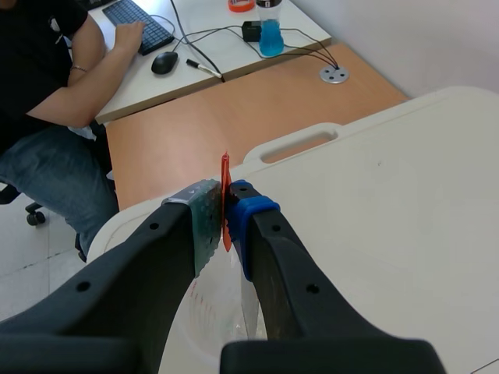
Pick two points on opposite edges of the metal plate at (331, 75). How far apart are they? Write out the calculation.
True size ≈ 7.5 cm
Edge pixels: (319, 73), (348, 76)
Size in pixels = √((348 - 319)² + (76 - 73)²) = 29 px
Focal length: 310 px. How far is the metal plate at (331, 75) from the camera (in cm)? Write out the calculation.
Depth = focal length × true size / size in pixels = 310 × 7.5 / 29 = 80.2 cm
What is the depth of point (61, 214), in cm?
94.0
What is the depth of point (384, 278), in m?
0.280
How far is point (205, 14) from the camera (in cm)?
104.2
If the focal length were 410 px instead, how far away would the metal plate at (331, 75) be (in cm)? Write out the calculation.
Depth = focal length × true size / size in pixels = 410 × 7.5 / 29 = 106.0 cm
